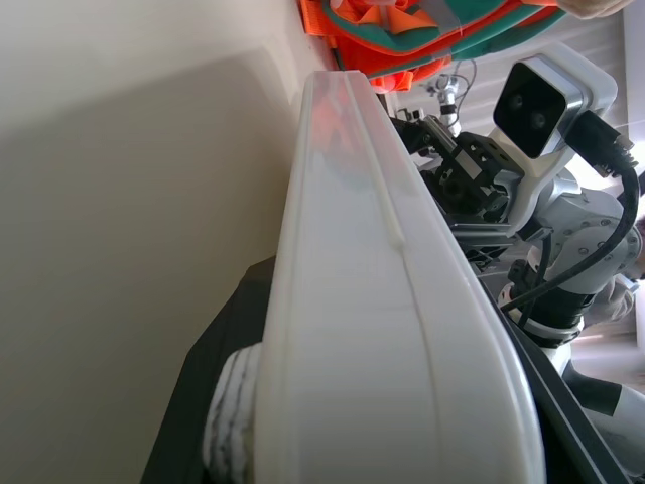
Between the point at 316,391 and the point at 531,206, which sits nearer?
the point at 316,391

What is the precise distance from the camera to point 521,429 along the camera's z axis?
58 mm

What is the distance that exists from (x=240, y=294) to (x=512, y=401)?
4.8 centimetres

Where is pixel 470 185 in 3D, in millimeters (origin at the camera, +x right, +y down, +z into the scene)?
(83, -33, 222)

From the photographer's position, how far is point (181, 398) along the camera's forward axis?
0.066 metres

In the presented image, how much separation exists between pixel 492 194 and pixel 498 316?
16.7 cm

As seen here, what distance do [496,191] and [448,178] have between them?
1.09 inches

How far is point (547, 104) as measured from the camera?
18.8 centimetres

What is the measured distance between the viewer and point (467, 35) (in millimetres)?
276

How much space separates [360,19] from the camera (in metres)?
0.310

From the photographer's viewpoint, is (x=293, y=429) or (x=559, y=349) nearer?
(x=293, y=429)

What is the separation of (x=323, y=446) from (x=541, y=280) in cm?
29.9

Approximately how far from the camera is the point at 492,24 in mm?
264

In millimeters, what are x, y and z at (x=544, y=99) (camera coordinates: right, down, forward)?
(107, -70, 189)

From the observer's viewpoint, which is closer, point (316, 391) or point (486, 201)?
point (316, 391)

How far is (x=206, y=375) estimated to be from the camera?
0.068 m

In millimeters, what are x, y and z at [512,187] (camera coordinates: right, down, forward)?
(110, -33, 228)

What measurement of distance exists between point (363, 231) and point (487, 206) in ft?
0.545

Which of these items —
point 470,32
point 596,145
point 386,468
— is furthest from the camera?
point 470,32

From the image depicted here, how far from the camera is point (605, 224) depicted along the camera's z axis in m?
0.261

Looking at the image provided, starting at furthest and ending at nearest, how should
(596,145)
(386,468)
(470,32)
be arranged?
(470,32), (596,145), (386,468)

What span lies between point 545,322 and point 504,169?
0.623 feet

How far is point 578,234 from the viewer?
27.0 cm
